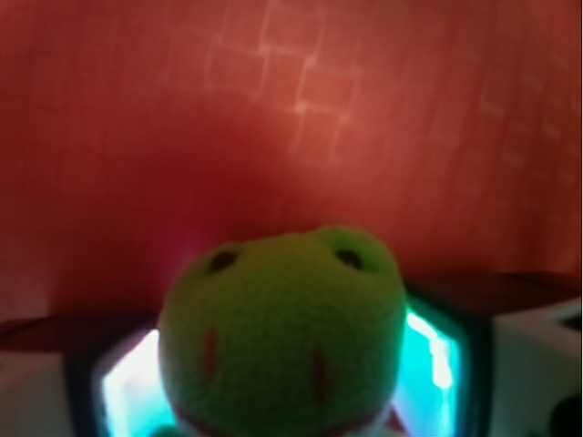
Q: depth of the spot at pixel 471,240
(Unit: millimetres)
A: I'd estimate 75 millimetres.
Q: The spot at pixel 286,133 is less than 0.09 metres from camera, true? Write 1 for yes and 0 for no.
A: 1
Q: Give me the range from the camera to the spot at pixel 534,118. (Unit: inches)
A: Roughly 3 inches from the viewpoint.
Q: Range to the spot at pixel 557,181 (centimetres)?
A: Around 7 centimetres.
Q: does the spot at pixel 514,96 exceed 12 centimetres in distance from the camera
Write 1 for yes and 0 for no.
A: 0
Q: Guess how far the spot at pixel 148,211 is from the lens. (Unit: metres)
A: Around 0.07 metres.
